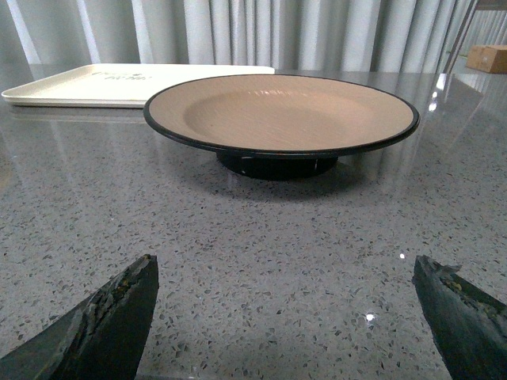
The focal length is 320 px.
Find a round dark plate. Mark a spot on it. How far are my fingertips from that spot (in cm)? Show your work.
Where the fingertips would meet: pixel (278, 264), depth: about 10.0 cm
Round dark plate: pixel (281, 111), depth: about 33.3 cm
Ahead = object depth - fingertip depth = 33.3 - 10.0 = 23.3 cm
Right of the fingertips: about 2.1 cm
Down from the fingertips: about -11.0 cm
Distance = sqrt(ahead^2 + right^2 + down^2) = sqrt(23.3^2 + 2.1^2 + (-11.0)^2) = 25.9 cm
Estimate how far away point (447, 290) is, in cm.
8.3
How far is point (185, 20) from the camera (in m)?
0.68
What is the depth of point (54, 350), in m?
0.06
